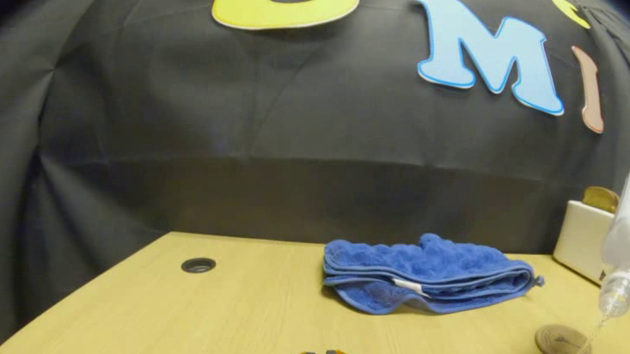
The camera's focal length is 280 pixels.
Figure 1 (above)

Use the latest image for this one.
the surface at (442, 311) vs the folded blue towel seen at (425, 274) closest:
surface at (442, 311)
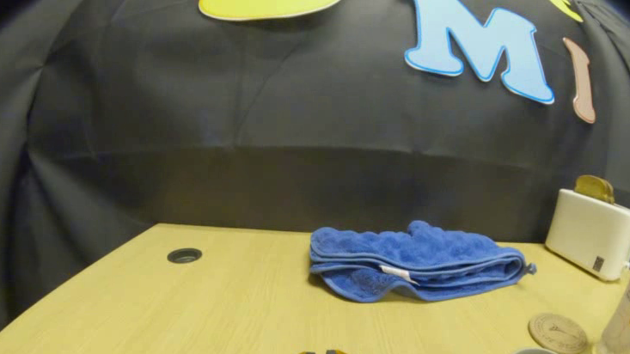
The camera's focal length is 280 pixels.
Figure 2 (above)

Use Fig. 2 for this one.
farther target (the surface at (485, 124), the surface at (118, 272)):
surface at (485, 124)
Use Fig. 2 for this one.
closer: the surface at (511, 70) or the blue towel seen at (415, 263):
blue towel seen at (415, 263)
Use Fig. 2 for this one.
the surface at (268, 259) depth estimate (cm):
42.0
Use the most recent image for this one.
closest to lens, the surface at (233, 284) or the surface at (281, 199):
surface at (233, 284)
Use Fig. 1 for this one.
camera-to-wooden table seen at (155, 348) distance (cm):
18.7
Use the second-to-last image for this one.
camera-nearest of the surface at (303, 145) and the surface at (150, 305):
surface at (150, 305)
